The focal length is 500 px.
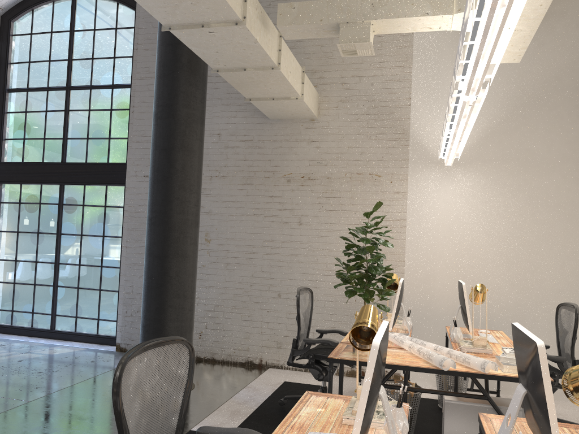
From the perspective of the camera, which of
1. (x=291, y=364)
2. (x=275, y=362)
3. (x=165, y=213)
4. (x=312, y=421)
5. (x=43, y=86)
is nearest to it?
(x=312, y=421)

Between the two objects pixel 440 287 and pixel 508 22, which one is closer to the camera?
pixel 508 22

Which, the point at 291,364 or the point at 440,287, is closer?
the point at 291,364

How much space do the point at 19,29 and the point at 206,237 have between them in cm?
453

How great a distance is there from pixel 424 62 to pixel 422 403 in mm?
3696

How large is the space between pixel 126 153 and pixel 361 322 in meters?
5.56

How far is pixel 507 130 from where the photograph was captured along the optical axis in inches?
215

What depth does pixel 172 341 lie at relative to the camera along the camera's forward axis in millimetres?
2109

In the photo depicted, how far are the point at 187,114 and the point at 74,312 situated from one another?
3757 mm

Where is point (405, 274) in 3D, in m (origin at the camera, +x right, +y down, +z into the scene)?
(1.30, 0.57, 5.65)

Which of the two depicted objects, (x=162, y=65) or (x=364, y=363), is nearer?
(x=364, y=363)

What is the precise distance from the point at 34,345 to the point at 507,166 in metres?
6.26

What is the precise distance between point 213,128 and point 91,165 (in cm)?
201

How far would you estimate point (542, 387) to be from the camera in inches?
64.4

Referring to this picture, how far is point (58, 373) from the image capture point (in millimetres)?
5358

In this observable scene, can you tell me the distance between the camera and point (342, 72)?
595cm

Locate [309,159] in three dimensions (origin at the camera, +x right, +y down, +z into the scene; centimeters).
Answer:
(23, -78, 600)

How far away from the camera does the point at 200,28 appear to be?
3531 mm

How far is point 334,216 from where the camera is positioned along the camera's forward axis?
5.89m

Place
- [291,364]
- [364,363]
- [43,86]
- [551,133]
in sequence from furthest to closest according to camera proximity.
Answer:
1. [43,86]
2. [551,133]
3. [291,364]
4. [364,363]

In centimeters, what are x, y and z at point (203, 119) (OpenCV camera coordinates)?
(-88, -108, 512)

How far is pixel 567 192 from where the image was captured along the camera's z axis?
527cm

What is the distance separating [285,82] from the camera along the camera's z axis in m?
4.70
